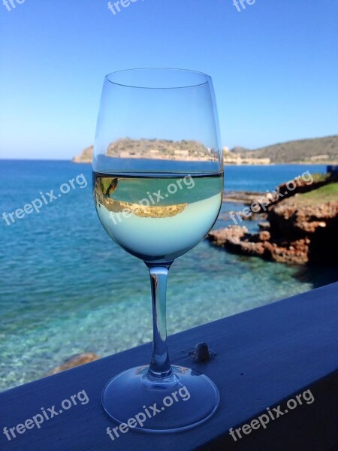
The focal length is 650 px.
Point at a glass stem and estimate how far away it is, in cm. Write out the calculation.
Position in the image: (160, 323)
Opposite edges: (158, 266), (160, 377)
Apparent size = sqrt((160 - 158)^2 + (377 - 266)^2) = 111 px
Actual size: about 6.9 cm
Distance from the camera = focal length * actual size / apparent size = 650 * 6.9 / 111 = 40.4 cm
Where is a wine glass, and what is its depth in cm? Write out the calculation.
Position in the image: (159, 219)
Opposite edges: (156, 68), (159, 429)
Apparent size = sqrt((159 - 156)^2 + (429 - 68)^2) = 361 px
Actual size: about 22.0 cm
Distance from the camera = focal length * actual size / apparent size = 650 * 22.0 / 361 = 39.6 cm
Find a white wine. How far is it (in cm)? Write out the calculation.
Position in the image: (158, 211)
Opposite edges: (98, 211), (219, 208)
Apparent size = sqrt((219 - 98)^2 + (211 - 208)^2) = 121 px
Actual size: about 7.4 cm
Distance from the camera = focal length * actual size / apparent size = 650 * 7.4 / 121 = 39.8 cm
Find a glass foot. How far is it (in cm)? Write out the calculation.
Position in the image: (159, 400)
Opposite edges: (102, 403), (218, 398)
Apparent size = sqrt((218 - 102)^2 + (403 - 398)^2) = 116 px
Actual size: about 7.1 cm
Distance from the camera = focal length * actual size / apparent size = 650 * 7.1 / 116 = 39.8 cm
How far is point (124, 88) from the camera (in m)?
0.397
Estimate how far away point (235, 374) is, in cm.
42.7
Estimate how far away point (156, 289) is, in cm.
40.2
